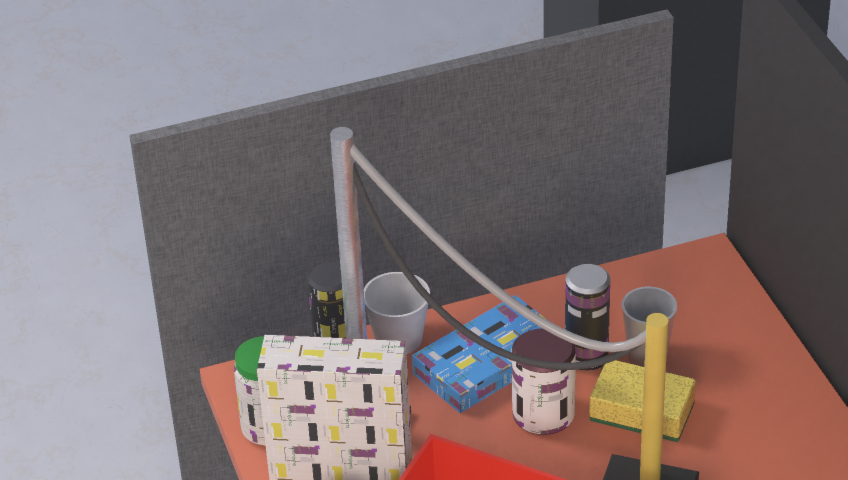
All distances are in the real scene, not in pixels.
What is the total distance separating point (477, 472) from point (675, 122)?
1699 mm

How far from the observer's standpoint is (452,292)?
10.098ft

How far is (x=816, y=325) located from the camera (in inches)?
105.91

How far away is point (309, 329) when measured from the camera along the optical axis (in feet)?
9.942

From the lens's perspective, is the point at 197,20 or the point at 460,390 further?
the point at 197,20

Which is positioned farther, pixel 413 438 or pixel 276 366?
pixel 413 438

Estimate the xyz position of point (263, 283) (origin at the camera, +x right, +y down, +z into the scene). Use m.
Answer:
(-0.213, 0.058, 2.951)

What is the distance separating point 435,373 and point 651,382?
0.328 metres

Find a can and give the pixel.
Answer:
(588, 308)

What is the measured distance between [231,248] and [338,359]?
0.503 meters

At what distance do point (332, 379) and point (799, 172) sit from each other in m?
0.625

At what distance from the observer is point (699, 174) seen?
4.174 m

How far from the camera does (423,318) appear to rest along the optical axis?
2.703m

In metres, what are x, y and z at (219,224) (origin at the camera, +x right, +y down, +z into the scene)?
(-0.263, -0.020, 2.863)

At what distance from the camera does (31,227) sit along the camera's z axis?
4123 millimetres

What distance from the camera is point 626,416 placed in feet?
8.541

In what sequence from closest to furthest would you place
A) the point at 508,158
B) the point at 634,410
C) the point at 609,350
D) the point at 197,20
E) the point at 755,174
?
the point at 609,350 < the point at 634,410 < the point at 755,174 < the point at 508,158 < the point at 197,20

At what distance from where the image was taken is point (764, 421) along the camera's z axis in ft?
8.602
